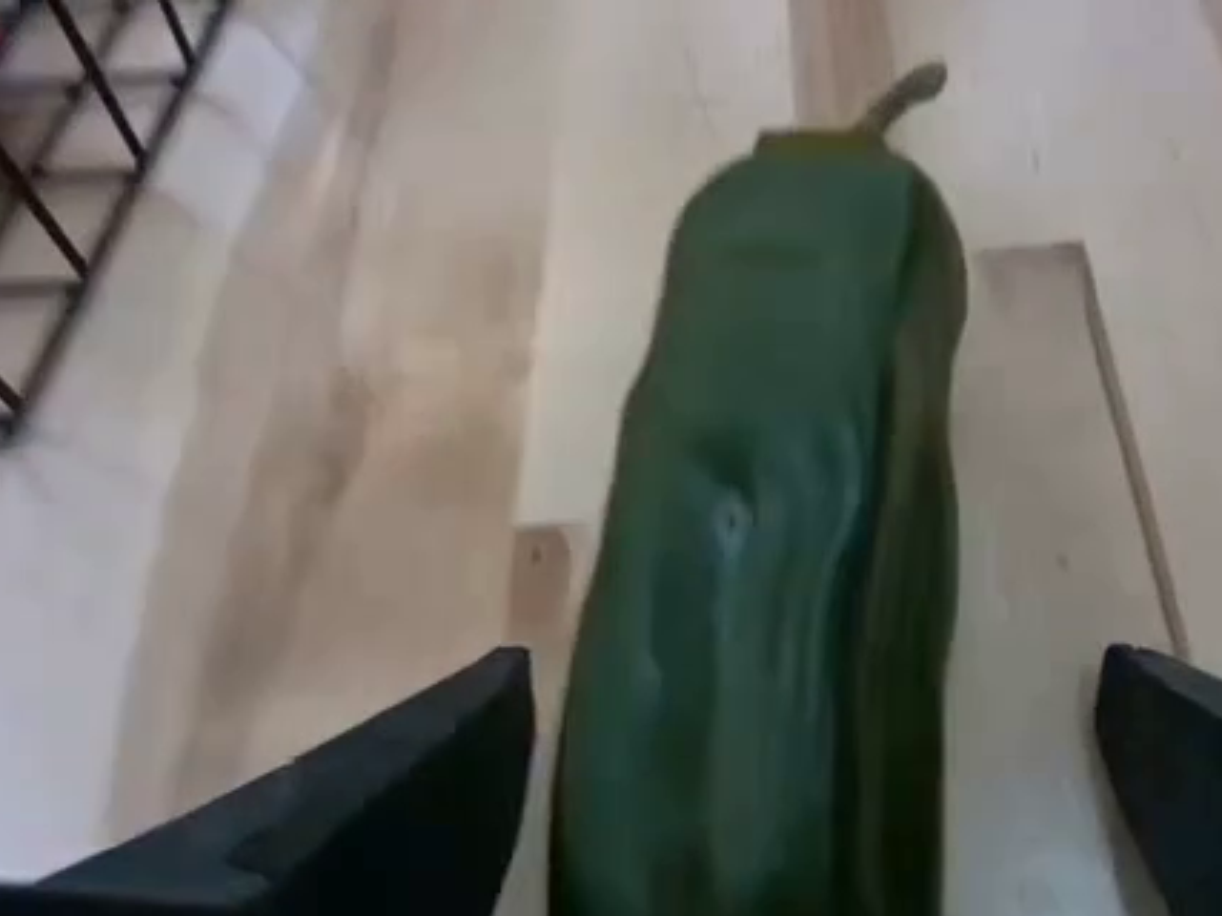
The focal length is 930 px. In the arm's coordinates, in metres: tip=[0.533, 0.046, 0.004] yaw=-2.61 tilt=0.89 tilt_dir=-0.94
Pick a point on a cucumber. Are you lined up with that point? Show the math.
Cucumber: at (759, 573)
Where the gripper would land, going straight down: (823, 685)
Gap right in the image ≈ -0.005 m
Gap up in the image ≈ 0.002 m
Image right, in the arm's axes = (cos(yaw), sin(yaw)) = (cos(-2.61), sin(-2.61)) = (-0.862, -0.507)
Image up, in the arm's axes = (-sin(yaw), cos(yaw)) = (0.507, -0.862)
Move = gap right × image right + gap up × image up = -0.005 × (-0.862, -0.507) + 0.002 × (0.507, -0.862) = (0.005, 0.001) m
Target = tip + move = (0.533, 0.046) + (0.005, 0.001) = (0.538, 0.047) m
Length of the move = √(0.005² + 0.001²) = 0.005 m
Lined up (within 0.02 m)? 0.005 < 0.02, so yes
